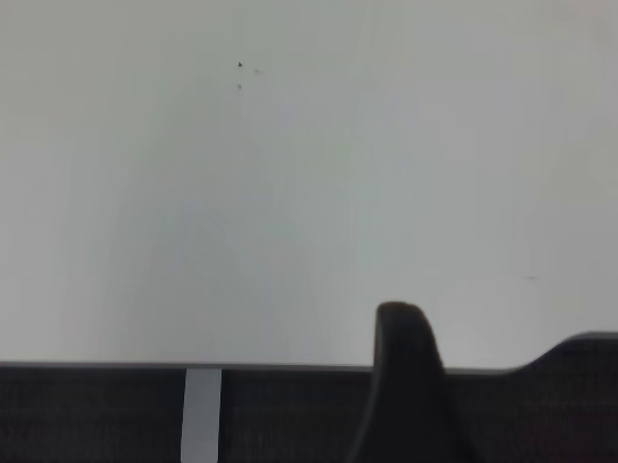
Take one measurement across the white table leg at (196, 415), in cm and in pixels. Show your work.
Real size ~ 5.9 cm
Edge pixels: (183, 415), (218, 417)
Size in the image = sqrt((218 - 183)**2 + (417 - 415)**2) = 35 px
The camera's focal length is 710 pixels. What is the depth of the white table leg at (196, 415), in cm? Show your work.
Depth = focal length * real size / size in the image = 710 * 5.9 / 35 = 119.7 cm
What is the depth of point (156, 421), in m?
1.219
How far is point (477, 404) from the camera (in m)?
1.221
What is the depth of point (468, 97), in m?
0.556
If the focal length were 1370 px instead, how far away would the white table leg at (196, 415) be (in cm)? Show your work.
Depth = focal length * real size / size in the image = 1370 * 5.9 / 35 = 230.9 cm
